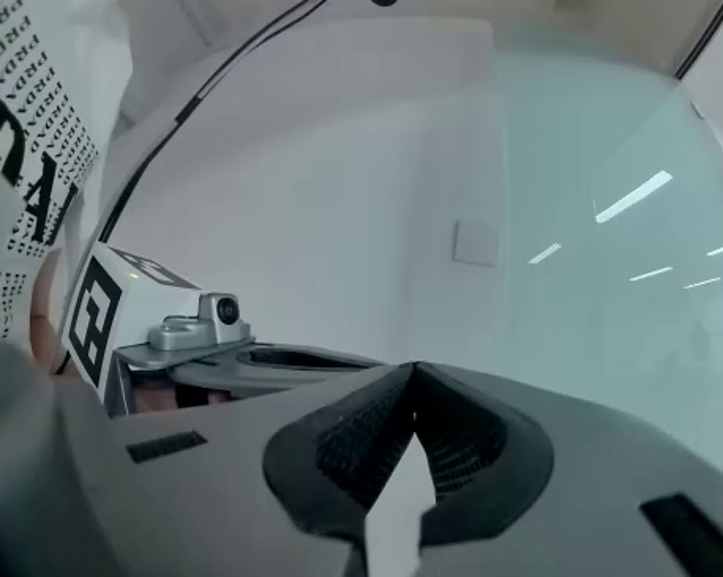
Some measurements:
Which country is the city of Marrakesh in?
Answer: Morocco
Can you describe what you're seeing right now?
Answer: I see a grey gripper with black-lined jaws in the foreground, a second gripper with a small camera and a black-and-white marker cube on the left, printed white fabric at the edge, and a plain pale wall beside a shiny greenish surface reflecting ceiling lights.
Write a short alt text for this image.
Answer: A wide-angle view past grey and black gripper jaws toward a pale wall and a glossy greenish panel.
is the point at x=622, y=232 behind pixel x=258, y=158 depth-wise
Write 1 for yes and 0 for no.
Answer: 0
